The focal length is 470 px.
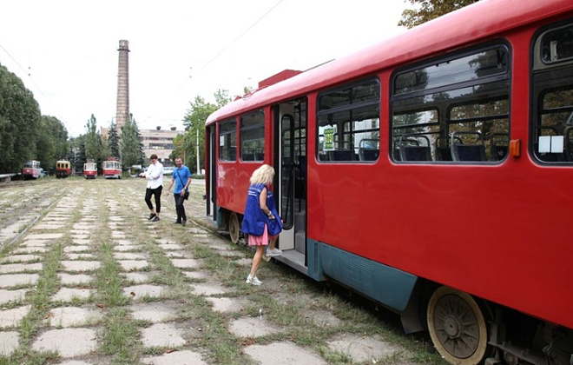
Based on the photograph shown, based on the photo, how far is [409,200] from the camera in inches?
148

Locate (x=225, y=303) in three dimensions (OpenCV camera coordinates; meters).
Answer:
(-0.68, 1.34, 5.19)

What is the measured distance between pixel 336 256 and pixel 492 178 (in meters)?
2.21

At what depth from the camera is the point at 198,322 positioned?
4539 millimetres

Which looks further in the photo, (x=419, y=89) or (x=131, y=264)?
(x=131, y=264)

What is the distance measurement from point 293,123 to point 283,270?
2.15 metres

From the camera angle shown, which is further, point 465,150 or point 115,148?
point 115,148

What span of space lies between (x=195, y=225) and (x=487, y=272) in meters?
9.29

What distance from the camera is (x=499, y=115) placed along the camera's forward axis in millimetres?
3105

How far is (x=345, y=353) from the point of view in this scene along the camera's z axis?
386 centimetres

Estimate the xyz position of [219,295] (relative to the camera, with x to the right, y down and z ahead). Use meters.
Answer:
(-0.79, 1.32, 5.47)

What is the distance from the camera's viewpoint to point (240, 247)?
8.66 m

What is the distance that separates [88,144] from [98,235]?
2582 inches

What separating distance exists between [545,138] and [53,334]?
13.7 ft

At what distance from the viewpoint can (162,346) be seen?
13.0ft

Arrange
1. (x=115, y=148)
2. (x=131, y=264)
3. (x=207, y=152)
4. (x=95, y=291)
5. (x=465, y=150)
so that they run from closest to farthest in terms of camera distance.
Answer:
(x=465, y=150) < (x=95, y=291) < (x=131, y=264) < (x=207, y=152) < (x=115, y=148)

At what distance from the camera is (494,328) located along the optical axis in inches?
127

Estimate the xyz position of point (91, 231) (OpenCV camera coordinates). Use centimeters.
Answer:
(-421, 106, 1012)

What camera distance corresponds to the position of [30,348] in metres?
3.82

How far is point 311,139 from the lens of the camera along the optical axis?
5.45 m

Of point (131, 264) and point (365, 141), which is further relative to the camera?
point (131, 264)

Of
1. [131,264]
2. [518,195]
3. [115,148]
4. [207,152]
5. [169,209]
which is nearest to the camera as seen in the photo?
[518,195]

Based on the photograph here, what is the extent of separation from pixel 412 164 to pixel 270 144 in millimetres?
3276
